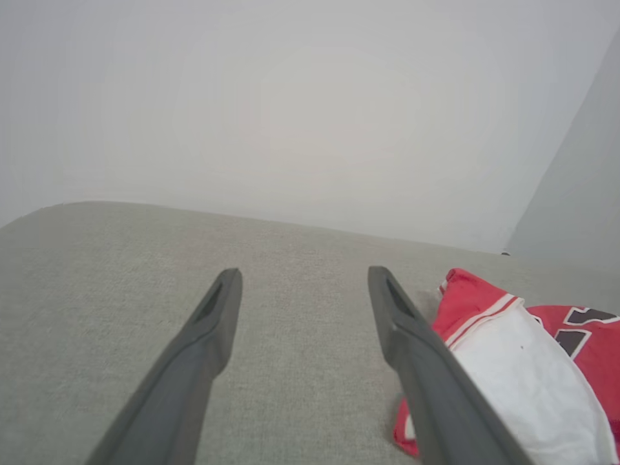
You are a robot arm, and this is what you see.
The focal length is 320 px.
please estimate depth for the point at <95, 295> Approx. 0.293m
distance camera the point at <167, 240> Approx. 0.382m
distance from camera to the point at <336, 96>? Approx. 0.570m
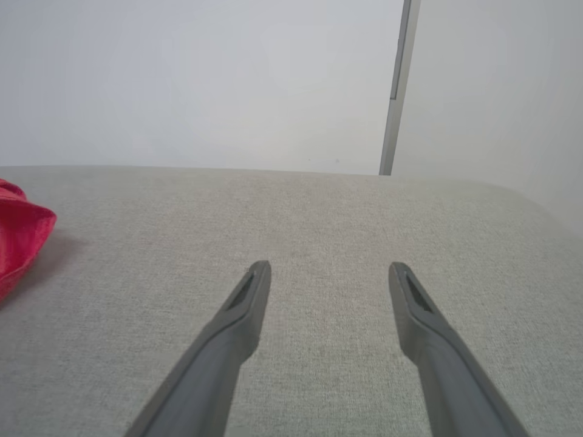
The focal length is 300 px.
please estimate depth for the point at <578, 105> Approx. 0.548m
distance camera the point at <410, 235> Approx. 0.312m
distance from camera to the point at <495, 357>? Approx. 0.192m
